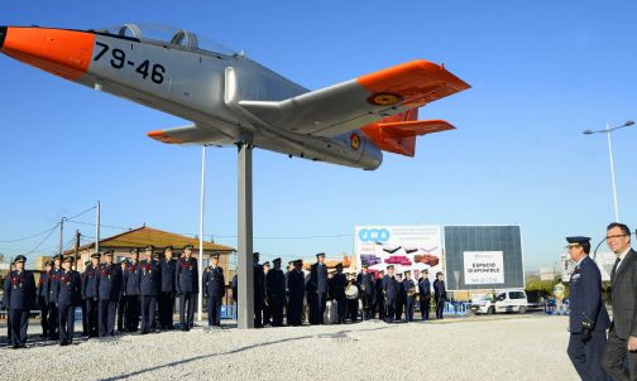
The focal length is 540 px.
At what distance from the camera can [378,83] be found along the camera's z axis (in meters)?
10.0

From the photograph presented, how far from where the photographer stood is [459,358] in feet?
25.8

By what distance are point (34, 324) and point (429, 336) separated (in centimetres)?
1476

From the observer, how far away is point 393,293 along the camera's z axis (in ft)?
58.3

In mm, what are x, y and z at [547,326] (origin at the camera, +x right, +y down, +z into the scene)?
(5723, 3395, 13440)

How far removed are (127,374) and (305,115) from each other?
7.05 m

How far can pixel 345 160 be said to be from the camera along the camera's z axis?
594 inches

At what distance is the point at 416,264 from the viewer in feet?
123

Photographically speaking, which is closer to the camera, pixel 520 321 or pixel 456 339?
pixel 456 339

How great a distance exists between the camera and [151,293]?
439 inches

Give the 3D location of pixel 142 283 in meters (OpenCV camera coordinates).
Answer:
(-3.72, 1.96, 11.15)

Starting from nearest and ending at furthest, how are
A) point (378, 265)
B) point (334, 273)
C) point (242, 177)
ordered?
point (242, 177), point (334, 273), point (378, 265)

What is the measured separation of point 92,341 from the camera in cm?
961

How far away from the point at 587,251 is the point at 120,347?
675cm

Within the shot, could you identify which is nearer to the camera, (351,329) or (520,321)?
(351,329)

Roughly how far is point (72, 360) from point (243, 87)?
6.39m

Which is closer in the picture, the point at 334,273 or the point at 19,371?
the point at 19,371

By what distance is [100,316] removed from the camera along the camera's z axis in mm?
10956

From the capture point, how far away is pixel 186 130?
46.5 feet

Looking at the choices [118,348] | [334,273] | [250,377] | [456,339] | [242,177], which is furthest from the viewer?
[334,273]

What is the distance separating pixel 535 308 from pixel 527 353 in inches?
977

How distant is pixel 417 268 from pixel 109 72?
30688 millimetres

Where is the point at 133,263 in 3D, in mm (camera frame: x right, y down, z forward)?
(-4095, 1606, 11695)
